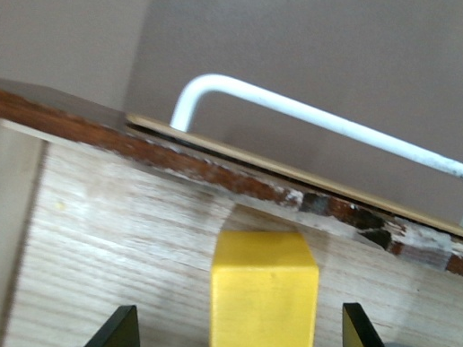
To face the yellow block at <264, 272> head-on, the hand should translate 1.1 cm to the right and 2.2 cm up.
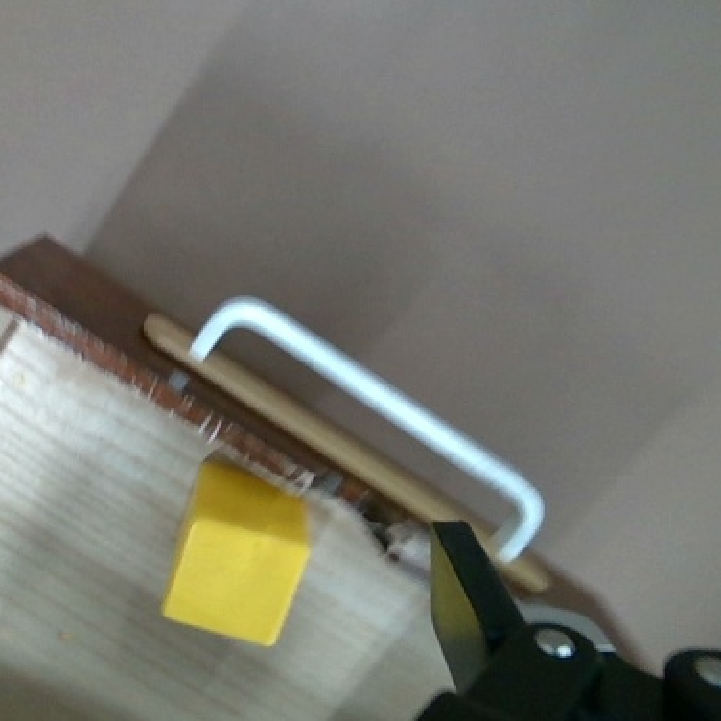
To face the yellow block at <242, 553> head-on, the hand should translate 0.4 cm to the right and 6.9 cm down.
